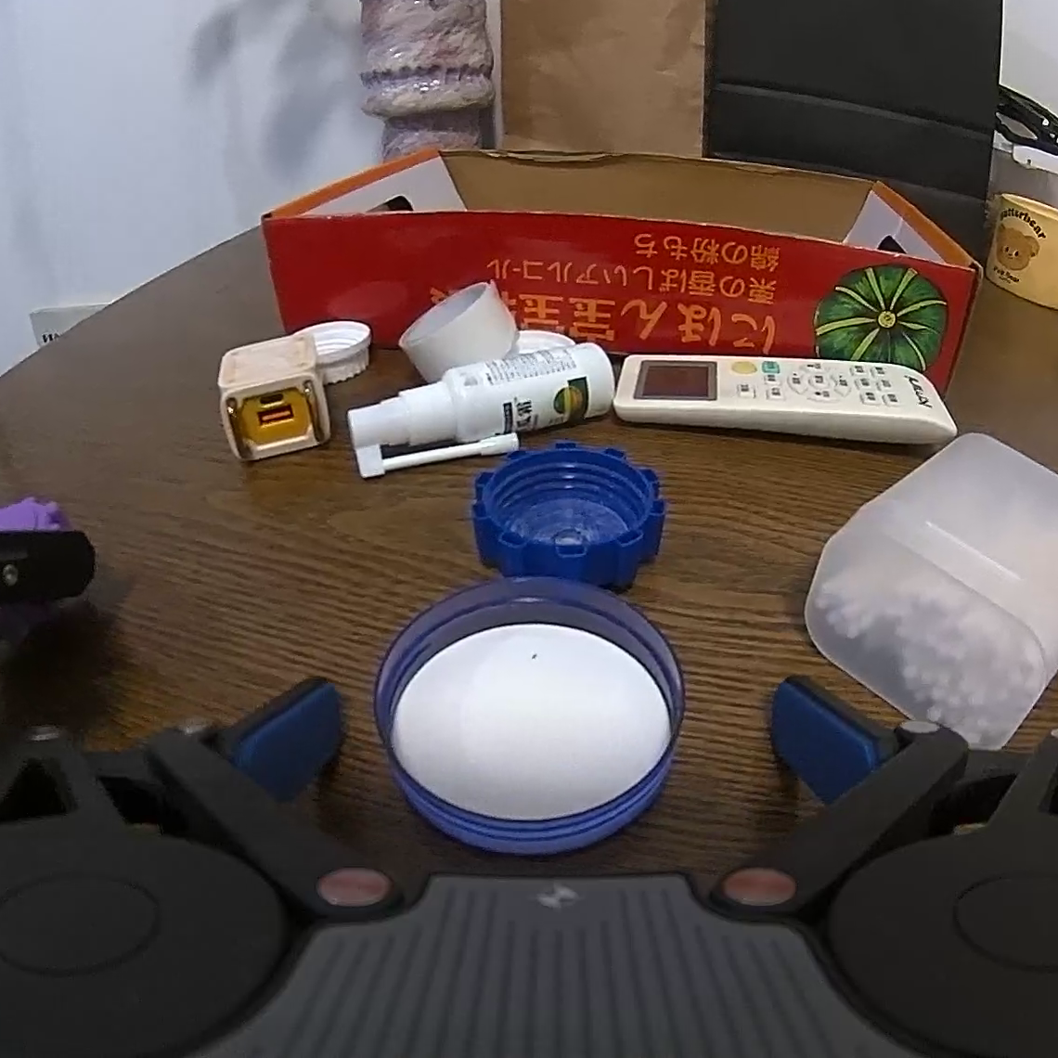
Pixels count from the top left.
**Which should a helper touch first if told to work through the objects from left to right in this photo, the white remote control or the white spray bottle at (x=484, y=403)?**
the white spray bottle

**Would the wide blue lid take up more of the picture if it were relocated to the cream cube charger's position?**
no

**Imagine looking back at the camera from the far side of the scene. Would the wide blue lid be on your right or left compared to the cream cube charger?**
left

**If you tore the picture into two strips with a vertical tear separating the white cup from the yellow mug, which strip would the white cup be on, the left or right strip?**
left

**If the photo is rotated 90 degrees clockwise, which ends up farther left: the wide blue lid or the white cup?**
the wide blue lid

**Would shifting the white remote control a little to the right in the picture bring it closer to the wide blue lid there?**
no

